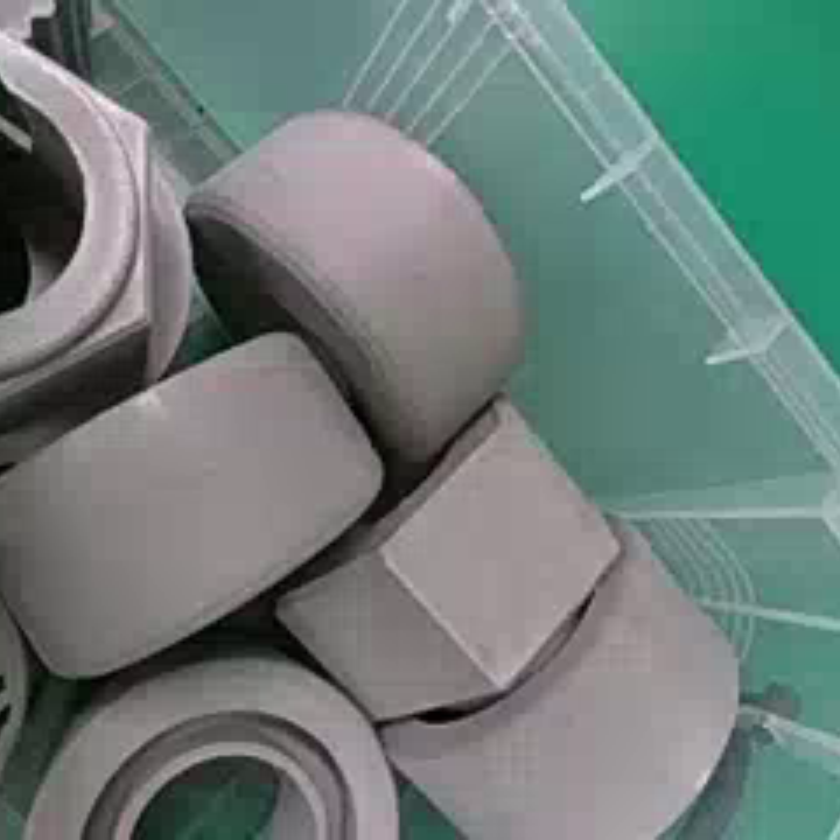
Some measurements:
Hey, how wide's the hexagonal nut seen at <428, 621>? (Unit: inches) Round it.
2 in
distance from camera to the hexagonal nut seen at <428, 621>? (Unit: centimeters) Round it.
19 cm
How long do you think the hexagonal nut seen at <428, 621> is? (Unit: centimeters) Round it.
8 cm
